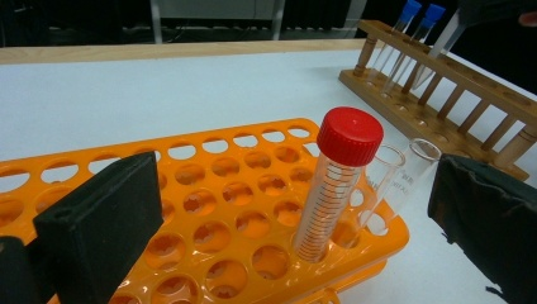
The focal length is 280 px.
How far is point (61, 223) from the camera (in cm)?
5.1
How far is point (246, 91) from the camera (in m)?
0.343
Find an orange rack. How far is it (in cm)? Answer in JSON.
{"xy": [218, 257], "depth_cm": 13.0}
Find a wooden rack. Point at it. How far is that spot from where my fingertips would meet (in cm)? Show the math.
Where the fingertips would meet: pixel (292, 170), depth: about 11.4 cm
Wooden rack: pixel (423, 123), depth: about 32.6 cm
Ahead = object depth - fingertip depth = 32.6 - 11.4 = 21.2 cm
Right of the fingertips: about 17.5 cm
Down from the fingertips: about -4.2 cm
Straight-line distance = sqrt(ahead^2 + right^2 + down^2) = sqrt(21.2^2 + 17.5^2 + (-4.2)^2) = 27.8 cm
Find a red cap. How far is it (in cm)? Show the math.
Pixel: (351, 132)
Edges: (323, 123), (376, 149)
Size in the image = sqrt((376 - 323)^2 + (149 - 123)^2) = 59 px
Real size: about 1.9 cm
Distance from the camera = focal length * real size / size in the image = 280 * 1.9 / 59 = 9.0 cm
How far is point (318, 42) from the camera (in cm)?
57.3
